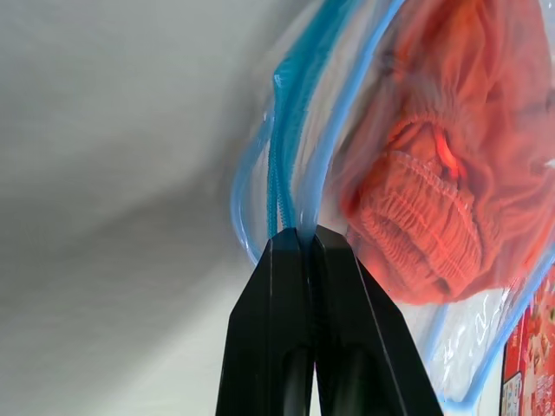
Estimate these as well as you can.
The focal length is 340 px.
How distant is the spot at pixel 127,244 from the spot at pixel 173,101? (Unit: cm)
Around 4.7cm.
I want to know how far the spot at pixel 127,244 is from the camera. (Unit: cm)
I'd estimate 10.2cm.
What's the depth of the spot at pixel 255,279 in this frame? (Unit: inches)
2.7in.
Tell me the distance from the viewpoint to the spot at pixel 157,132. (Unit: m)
Maybe 0.107m.
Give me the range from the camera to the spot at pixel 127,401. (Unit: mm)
Around 104mm.
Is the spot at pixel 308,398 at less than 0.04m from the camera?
No.
